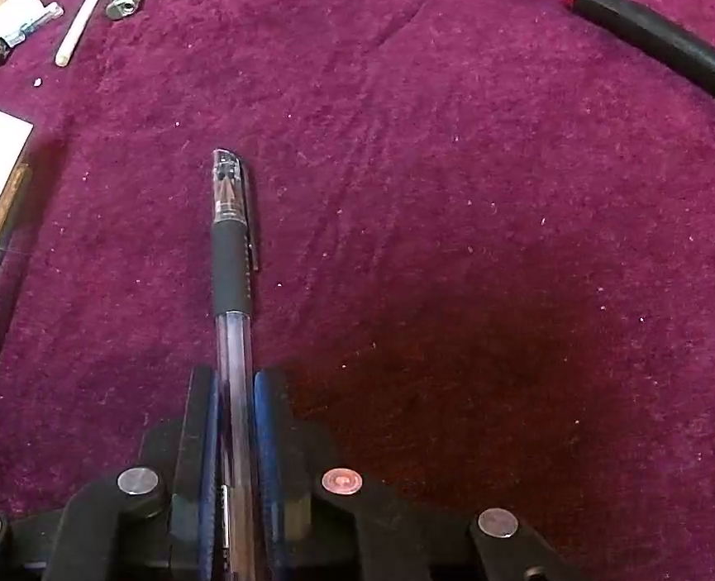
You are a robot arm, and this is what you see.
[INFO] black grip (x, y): 231,258
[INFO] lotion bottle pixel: Not in frame.
